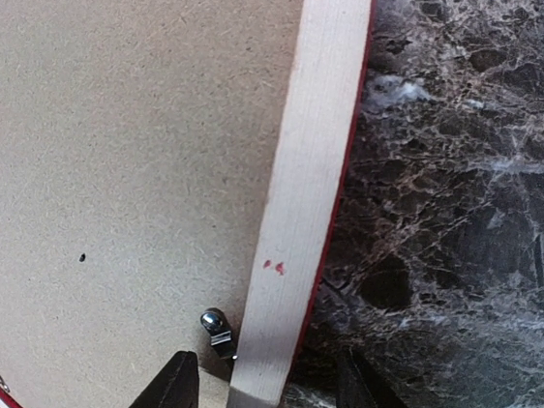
How far does the spot at (290,396) lie from the point of view of this shot?
1) 6.0 centimeters
2) 3.4 centimeters
3) 10.5 centimeters
4) 18.4 centimeters
3)
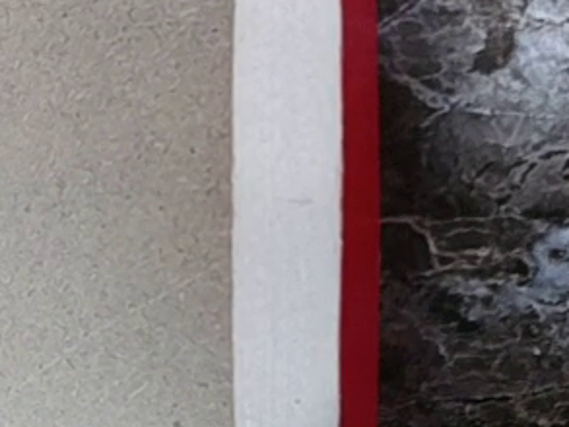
How far does the spot at (22,2) lie from the point of view of this shot?
1) 8.1 centimeters
2) 17.5 centimeters
3) 25.8 centimeters
4) 11.9 centimeters
4)
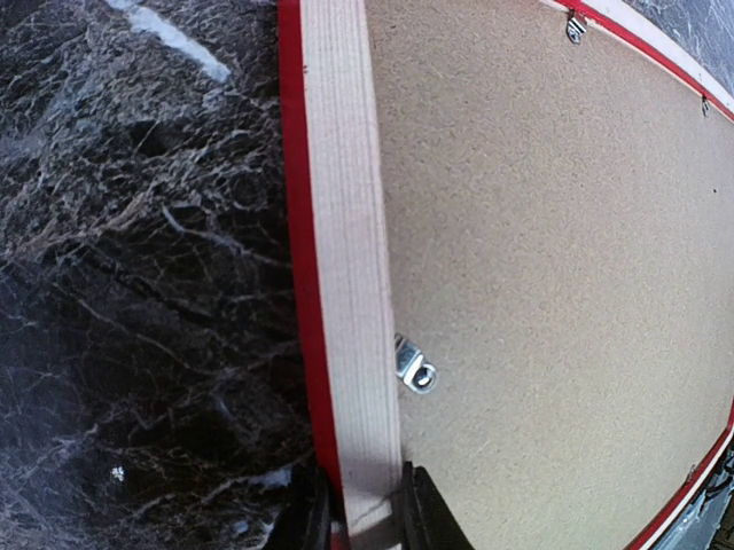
How far does the spot at (75,471) lie from the point of view of this shot?
1) 7.2 centimeters
2) 14.2 centimeters
3) 3.7 centimeters
1)
